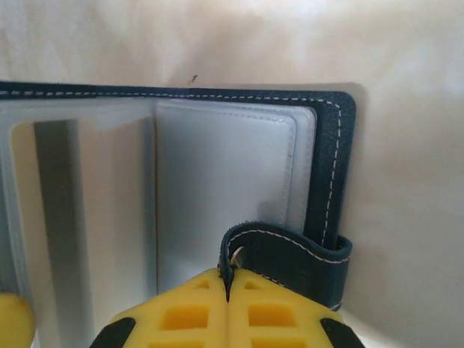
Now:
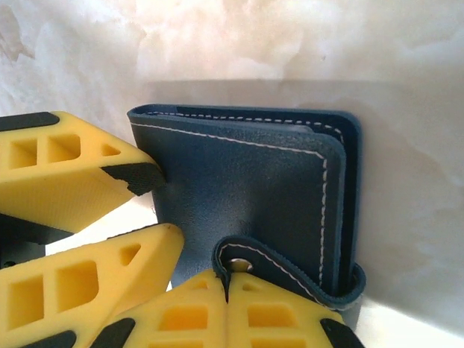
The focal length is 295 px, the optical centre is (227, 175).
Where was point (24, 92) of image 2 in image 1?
out of view
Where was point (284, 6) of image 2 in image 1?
out of view
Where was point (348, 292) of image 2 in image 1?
on the gripper
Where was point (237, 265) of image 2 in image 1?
moved
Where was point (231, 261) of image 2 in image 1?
moved
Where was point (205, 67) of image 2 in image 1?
out of view
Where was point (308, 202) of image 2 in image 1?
moved
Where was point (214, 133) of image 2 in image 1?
moved
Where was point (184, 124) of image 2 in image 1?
moved
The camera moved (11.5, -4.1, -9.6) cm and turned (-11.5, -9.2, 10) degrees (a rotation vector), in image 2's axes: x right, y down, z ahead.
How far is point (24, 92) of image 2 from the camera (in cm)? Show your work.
In image 1: out of view, so can't triangulate
Depth by eye ≈ 18.0 cm
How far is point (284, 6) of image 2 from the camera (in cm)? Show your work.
In image 1: out of view, so can't triangulate
Depth by eye ≈ 6.4 cm
